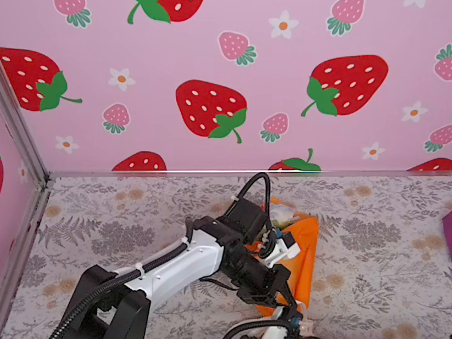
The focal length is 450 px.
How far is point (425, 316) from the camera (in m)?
0.97
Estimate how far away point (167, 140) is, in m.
1.19
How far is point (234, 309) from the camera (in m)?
0.98
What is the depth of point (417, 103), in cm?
111.5
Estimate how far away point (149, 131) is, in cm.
117.5
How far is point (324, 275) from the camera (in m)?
1.04
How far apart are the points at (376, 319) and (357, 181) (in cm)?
41.3
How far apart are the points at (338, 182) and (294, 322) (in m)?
0.58
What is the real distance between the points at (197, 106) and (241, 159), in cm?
20.5
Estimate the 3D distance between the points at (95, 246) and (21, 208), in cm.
28.1
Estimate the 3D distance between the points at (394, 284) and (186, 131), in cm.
63.7
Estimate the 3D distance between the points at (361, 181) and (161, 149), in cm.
55.5
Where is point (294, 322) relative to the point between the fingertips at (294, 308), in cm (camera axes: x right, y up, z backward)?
-1.5, -0.2, 10.4
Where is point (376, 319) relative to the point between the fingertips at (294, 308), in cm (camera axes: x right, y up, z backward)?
19.4, -4.9, -11.8
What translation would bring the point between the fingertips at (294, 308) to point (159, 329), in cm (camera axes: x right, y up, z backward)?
-27.3, -6.6, -10.2
